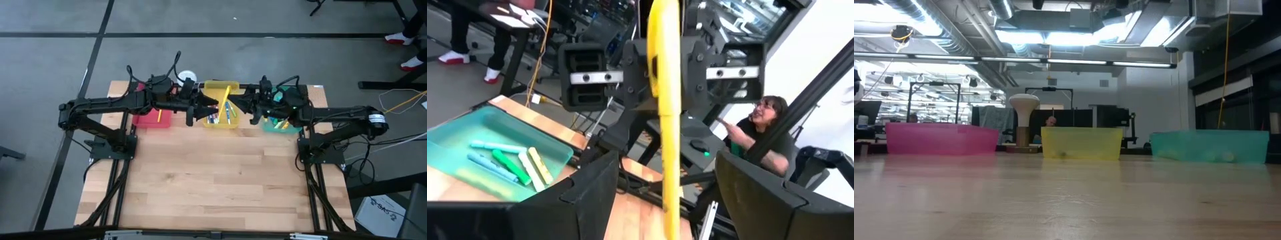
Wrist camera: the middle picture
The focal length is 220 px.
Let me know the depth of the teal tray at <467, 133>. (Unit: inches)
20.8
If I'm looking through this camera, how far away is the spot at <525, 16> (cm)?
190.7
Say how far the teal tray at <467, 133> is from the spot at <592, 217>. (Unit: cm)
61.9
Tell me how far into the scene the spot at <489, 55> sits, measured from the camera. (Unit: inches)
93.6
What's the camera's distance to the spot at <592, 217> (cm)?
7.1
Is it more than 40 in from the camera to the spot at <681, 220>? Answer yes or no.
No.
